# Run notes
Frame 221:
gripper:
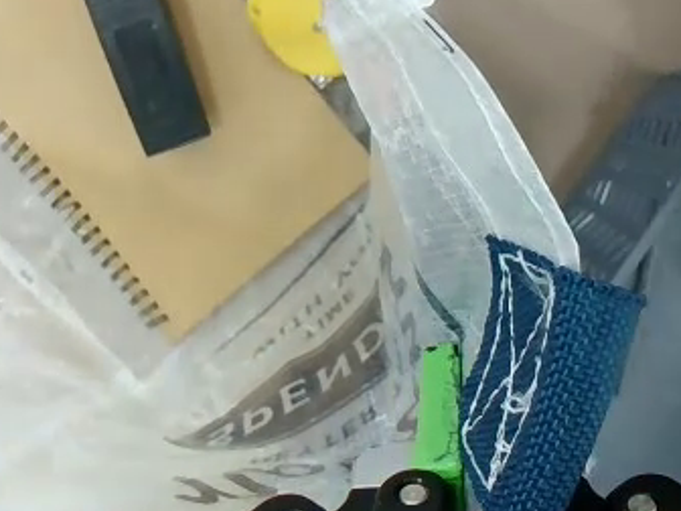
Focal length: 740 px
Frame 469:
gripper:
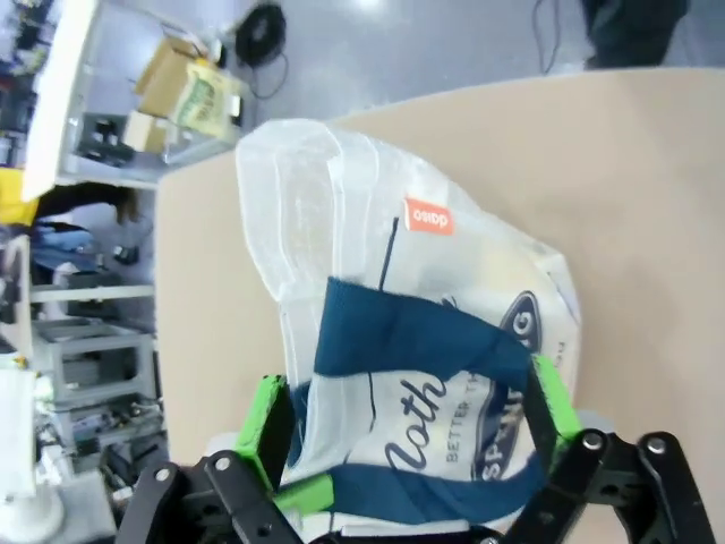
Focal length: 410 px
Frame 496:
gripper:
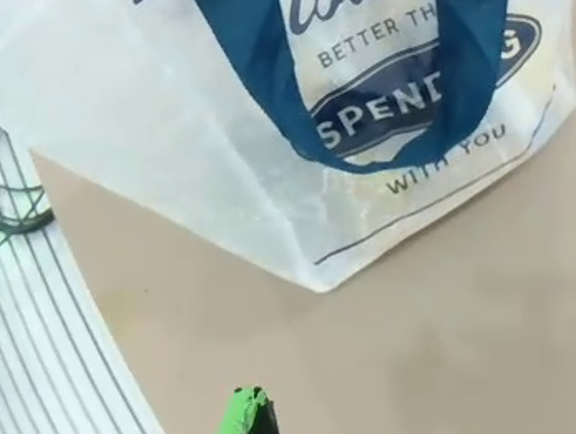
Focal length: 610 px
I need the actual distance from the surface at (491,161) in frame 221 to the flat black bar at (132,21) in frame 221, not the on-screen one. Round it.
16 cm
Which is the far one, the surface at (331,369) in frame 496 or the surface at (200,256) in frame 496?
The surface at (200,256) in frame 496
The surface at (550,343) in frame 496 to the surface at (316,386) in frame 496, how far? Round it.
18 cm
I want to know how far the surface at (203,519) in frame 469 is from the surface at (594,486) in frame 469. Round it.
10 cm
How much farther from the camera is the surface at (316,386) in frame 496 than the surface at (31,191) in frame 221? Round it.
19 cm
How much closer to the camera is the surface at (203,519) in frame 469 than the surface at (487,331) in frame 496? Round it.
32 cm
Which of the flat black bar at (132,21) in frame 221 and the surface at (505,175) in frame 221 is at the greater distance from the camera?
The flat black bar at (132,21) in frame 221
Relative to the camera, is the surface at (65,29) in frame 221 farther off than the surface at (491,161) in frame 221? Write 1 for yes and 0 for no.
1
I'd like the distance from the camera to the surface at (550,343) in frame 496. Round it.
39 cm
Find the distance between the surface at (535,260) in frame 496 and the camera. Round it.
41 cm
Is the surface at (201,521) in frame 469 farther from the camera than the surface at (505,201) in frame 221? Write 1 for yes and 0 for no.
0
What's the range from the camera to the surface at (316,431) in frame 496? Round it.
45 cm
